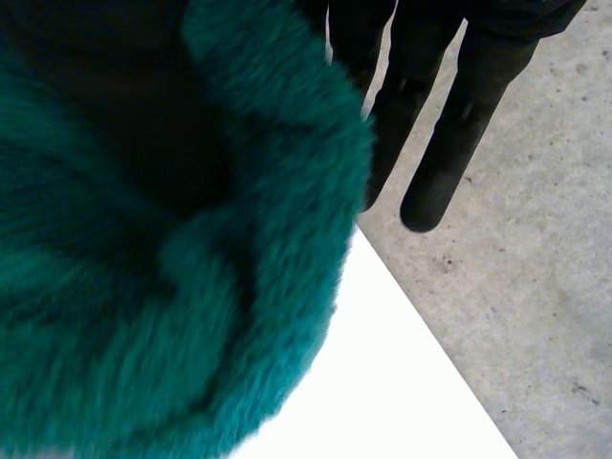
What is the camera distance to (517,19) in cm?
9.9

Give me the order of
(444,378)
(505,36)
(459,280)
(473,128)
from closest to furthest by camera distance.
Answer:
(505,36)
(473,128)
(444,378)
(459,280)

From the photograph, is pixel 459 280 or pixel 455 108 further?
pixel 459 280

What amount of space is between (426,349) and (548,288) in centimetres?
17.0

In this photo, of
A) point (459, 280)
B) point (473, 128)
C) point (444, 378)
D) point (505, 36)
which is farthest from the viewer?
point (459, 280)

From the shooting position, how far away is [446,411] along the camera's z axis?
14.17 inches

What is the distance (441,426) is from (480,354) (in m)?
0.196

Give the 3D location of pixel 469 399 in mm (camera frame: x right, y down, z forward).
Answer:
(201, 209, 451)

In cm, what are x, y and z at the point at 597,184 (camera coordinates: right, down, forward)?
(35.4, -5.1, 44.8)

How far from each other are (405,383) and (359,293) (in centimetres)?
9.7

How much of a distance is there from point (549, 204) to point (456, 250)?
125mm

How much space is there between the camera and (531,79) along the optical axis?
1.634 feet

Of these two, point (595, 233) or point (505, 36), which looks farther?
point (595, 233)

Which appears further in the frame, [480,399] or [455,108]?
[480,399]

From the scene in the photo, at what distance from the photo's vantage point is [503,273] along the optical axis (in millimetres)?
486

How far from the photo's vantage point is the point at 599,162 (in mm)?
450

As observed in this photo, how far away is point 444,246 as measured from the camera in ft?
1.730

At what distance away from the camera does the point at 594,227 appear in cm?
44.4

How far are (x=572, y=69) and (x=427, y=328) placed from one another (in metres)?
0.385

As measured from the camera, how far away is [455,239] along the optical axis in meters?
0.521

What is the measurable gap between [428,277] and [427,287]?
0.044ft

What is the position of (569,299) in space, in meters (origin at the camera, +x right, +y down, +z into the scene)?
(0.320, 0.088, 0.448)

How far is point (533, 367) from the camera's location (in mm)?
457
